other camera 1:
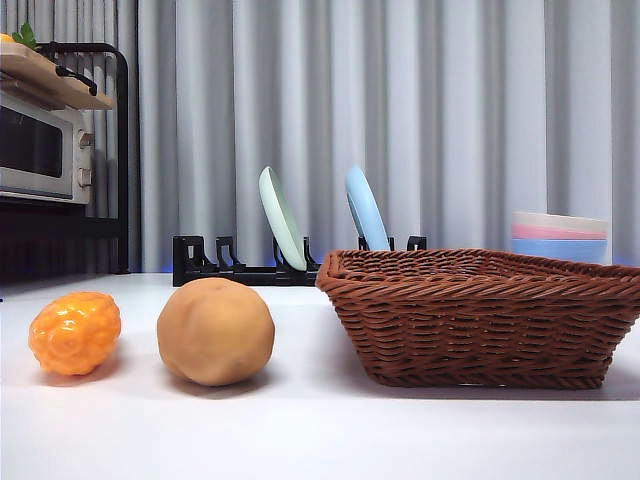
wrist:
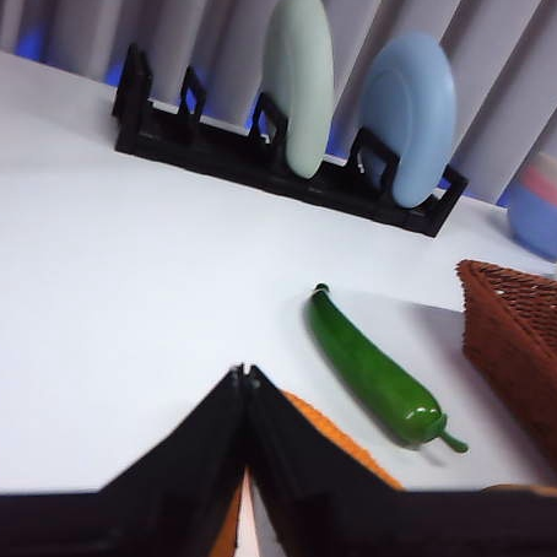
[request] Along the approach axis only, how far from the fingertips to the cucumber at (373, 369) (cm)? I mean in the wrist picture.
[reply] 18.7 cm
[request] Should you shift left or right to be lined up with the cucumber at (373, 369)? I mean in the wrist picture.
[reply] right
